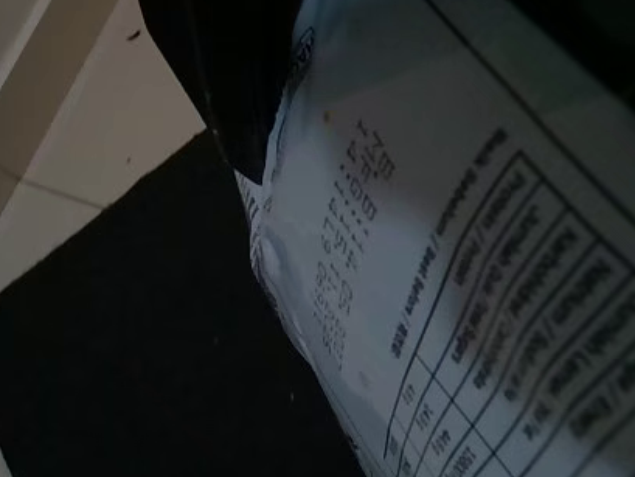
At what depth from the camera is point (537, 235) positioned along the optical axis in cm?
8.3

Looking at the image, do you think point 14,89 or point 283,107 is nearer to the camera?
point 283,107

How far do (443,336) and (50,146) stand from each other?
803 millimetres

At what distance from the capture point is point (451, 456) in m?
0.08

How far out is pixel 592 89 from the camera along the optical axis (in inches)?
3.02

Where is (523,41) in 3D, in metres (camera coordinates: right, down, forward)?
(0.028, -0.027, 0.082)

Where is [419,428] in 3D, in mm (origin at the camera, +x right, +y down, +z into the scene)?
(15, 27, 88)

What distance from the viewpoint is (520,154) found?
84 mm

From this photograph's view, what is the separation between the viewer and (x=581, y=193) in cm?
7.9

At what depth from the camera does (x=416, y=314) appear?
81 mm

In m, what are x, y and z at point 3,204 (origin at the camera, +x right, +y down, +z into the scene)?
(-0.400, -0.044, 0.776)

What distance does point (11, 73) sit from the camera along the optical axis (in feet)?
2.49

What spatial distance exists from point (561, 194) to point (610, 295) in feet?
0.05

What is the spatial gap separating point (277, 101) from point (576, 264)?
0.05m

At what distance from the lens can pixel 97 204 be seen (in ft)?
2.43

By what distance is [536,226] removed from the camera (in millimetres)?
83

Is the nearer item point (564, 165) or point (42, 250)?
point (564, 165)
